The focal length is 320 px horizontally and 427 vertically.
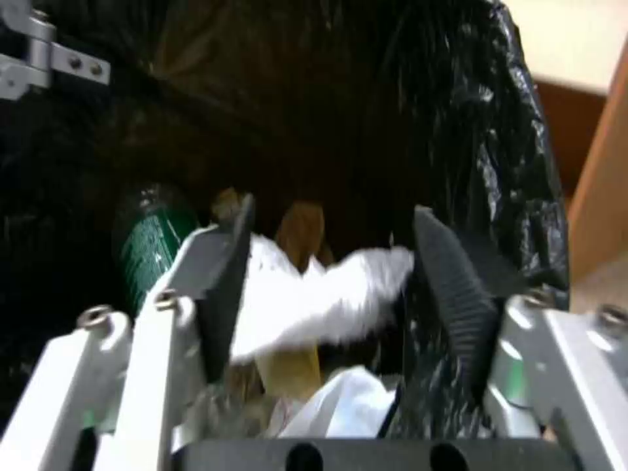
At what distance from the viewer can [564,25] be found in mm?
475

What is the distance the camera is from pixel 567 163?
609 millimetres

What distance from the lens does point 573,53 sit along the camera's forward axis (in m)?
0.468

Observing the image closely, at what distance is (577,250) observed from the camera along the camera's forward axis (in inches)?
20.95

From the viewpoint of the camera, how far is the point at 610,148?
475 mm

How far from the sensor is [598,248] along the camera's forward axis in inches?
22.08

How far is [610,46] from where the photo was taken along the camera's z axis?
0.434 m

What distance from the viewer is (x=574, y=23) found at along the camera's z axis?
1.521ft
